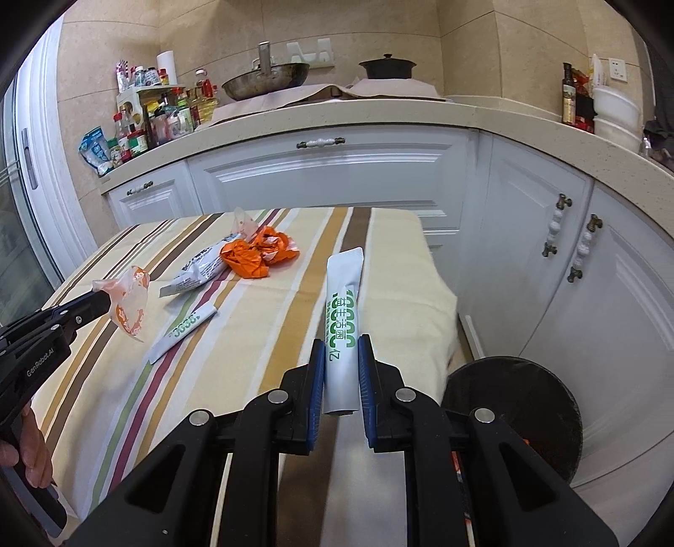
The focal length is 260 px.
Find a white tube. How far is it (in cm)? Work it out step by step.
Location: (343, 311)
Opposite edges: (325, 329), (358, 330)
Size in pixels = √((358 − 325)² + (330 − 329)²) = 33 px
Real size ≈ 1.7 cm
Depth = focal length × real size ÷ size in pixels = 260 × 1.7 ÷ 33 = 13.4 cm
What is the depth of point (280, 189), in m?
0.645
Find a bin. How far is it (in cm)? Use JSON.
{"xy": [511, 414], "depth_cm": 33.8}
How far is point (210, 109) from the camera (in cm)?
73.4
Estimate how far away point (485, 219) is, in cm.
60.3
